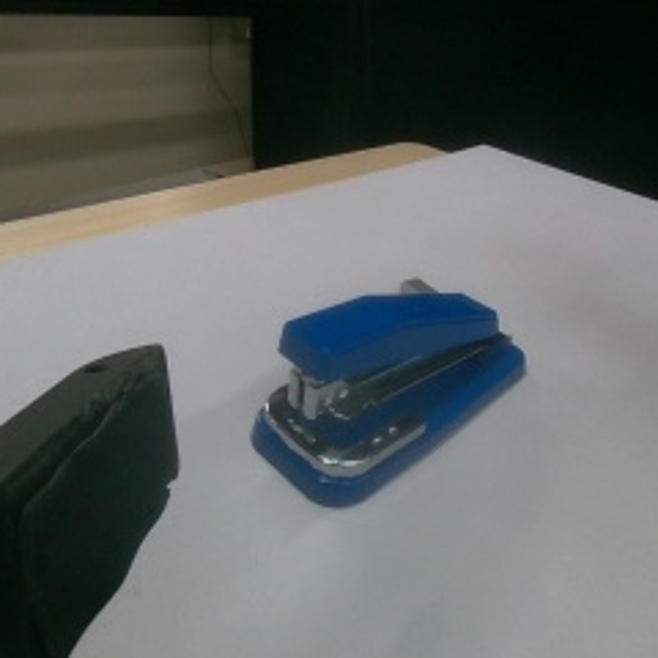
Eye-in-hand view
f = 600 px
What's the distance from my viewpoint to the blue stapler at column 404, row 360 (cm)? about 23.0 cm
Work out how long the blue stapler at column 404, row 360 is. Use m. about 0.113 m
